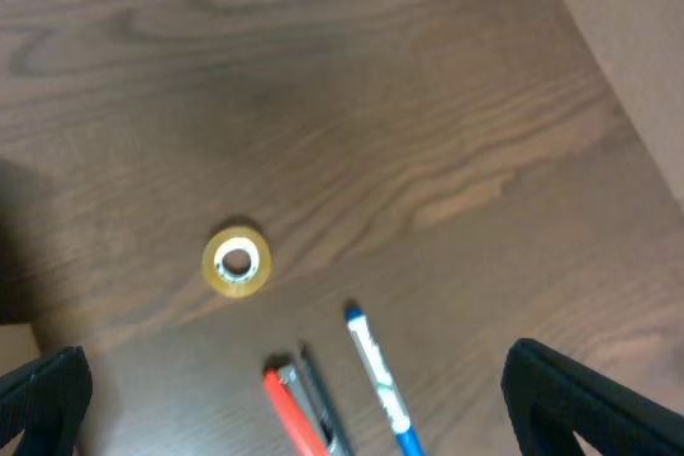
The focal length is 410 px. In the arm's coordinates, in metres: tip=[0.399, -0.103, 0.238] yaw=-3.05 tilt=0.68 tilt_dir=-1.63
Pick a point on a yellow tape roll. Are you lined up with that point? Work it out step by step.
Yellow tape roll: at (236, 284)
Going straight down, the gripper lands at: (248, 342)
Error right in the image ≈ -0.011 m
Error up in the image ≈ 0.045 m
Image right, in the arm's axes = (cos(yaw), sin(yaw)) = (cos(-3.05), sin(-3.05)) = (-0.996, -0.091)
Image up, in the arm's axes = (-sin(yaw), cos(yaw)) = (0.091, -0.996)
Move = error right × image right + error up × image up = -0.011 × (-0.996, -0.091) + 0.045 × (0.091, -0.996) = (0.015, -0.044) m
New position = tip + move = (0.399, -0.103) + (0.015, -0.044) = (0.414, -0.147) m
Distance to move = √(0.015² + (-0.044)²) = 0.046 m
Lined up (within 0.02 m)? 0.046 ≥ 0.02, so no
